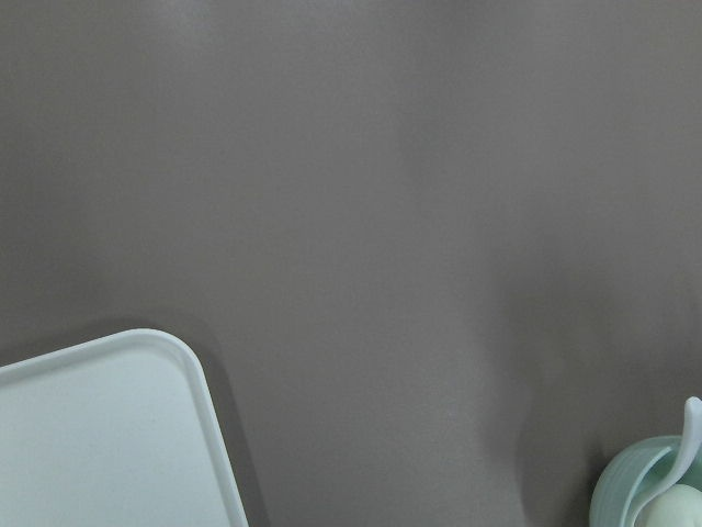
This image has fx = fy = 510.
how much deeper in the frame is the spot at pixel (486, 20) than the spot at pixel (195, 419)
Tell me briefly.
The spot at pixel (486, 20) is farther by 0.075 m.
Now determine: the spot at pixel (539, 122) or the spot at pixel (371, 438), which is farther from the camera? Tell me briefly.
That would be the spot at pixel (539, 122).
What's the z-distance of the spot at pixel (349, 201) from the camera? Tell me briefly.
Maybe 0.338 m.
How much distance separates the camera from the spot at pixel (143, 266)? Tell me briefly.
Estimated at 0.297 m.
